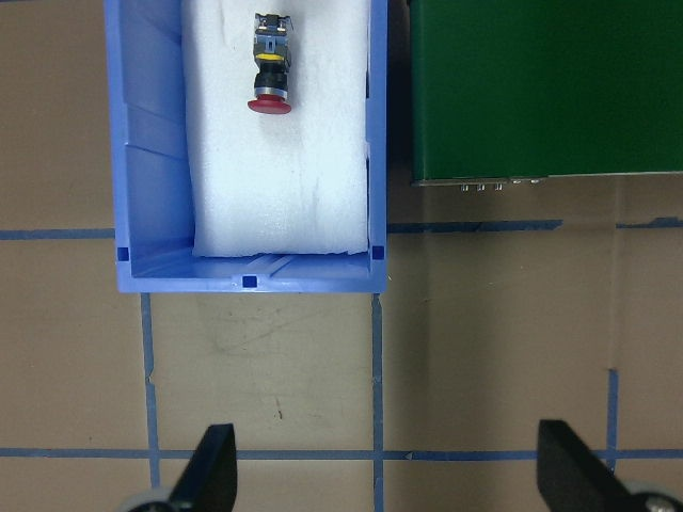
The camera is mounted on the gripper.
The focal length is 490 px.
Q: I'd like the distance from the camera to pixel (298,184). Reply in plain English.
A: Close to 46.4 centimeters.
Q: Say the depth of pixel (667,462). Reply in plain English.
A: Estimated at 50.7 centimeters.
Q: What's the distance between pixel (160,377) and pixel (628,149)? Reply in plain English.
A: The distance is about 49.1 centimeters.
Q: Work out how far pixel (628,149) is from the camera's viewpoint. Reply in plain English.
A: It's roughly 40.7 centimeters from the lens.
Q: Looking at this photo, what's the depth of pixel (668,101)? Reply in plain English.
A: I'd estimate 40.0 centimeters.
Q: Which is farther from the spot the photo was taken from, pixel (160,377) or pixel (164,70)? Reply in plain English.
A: Pixel (160,377) is the more distant one.
